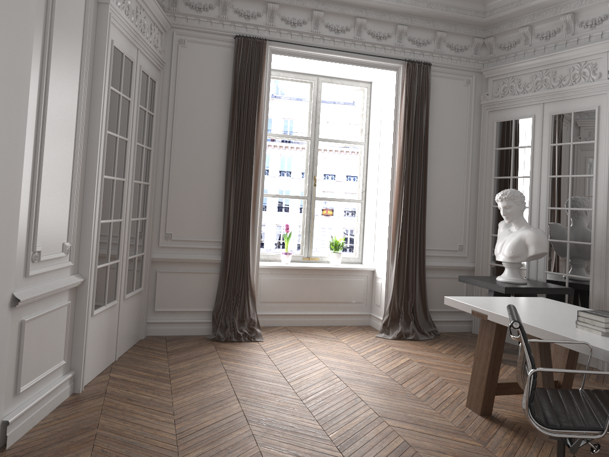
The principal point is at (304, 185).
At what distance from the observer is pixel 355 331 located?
5.94m

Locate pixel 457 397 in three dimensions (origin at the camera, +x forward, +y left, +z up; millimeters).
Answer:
(3972, -1157, -1596)

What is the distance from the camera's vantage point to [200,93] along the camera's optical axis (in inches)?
216

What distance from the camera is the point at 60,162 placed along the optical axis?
10.8 ft

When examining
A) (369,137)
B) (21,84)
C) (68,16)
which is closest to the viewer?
(21,84)

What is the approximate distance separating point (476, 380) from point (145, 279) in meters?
3.13

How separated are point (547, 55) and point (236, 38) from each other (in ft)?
10.8

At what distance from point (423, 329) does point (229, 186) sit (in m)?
2.68

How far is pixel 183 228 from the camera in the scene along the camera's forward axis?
212 inches

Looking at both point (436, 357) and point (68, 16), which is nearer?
point (68, 16)

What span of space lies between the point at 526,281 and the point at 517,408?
61.8 inches

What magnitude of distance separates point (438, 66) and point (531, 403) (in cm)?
470

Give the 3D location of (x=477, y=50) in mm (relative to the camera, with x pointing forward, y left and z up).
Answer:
(6382, -2105, 1644)

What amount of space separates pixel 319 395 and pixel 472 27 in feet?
15.1

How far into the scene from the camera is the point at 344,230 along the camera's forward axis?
9500 mm

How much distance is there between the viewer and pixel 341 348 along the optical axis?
5186 millimetres

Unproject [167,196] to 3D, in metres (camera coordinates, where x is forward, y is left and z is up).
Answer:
(5.35, 1.40, -0.11)

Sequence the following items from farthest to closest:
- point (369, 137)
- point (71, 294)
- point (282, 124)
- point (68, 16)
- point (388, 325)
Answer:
point (282, 124) → point (369, 137) → point (388, 325) → point (71, 294) → point (68, 16)

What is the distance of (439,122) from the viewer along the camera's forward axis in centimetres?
625

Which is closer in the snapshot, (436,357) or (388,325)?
(436,357)

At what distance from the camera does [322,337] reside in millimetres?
5570

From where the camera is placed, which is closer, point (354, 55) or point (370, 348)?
point (370, 348)

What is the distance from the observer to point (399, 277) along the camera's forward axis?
233 inches
